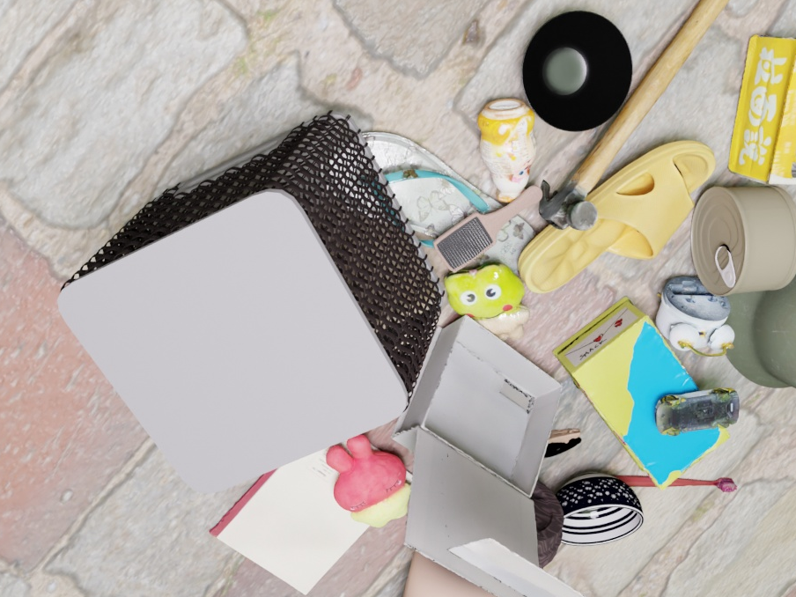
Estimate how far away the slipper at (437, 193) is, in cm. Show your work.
Opposite edges: (361, 135), (534, 232)
Real span across the view ≈ 22.0 cm
Span in the image = √((534 - 361)² + (232 - 135)²) = 198 px
Focal length ≈ 810 px
Depth = focal length × real span / span in the image = 810 × 22.0 / 198 = 90.0 cm
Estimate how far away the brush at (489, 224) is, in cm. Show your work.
Opposite edges: (441, 257), (540, 189)
Real span across the view ≈ 13.4 cm
Span in the image = √((540 - 441)² + (257 - 189)²) = 120 px
Depth = focal length × real span / span in the image = 810 × 13.4 / 120 = 90.5 cm
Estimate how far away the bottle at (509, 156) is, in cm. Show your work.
Opposite edges: (504, 98), (506, 203)
Real span across the view ≈ 11.6 cm
Span in the image = √((506 - 504)² + (203 - 98)²) = 105 px
Depth = focal length × real span / span in the image = 810 × 11.6 / 105 = 89.5 cm
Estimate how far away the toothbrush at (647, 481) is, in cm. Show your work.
Opposite edges: (622, 481), (736, 485)
Real span across the view ≈ 15.5 cm
Span in the image = √((736 - 622)² + (485 - 481)²) = 114 px
Depth = focal length × real span / span in the image = 810 × 15.5 / 114 = 110.1 cm
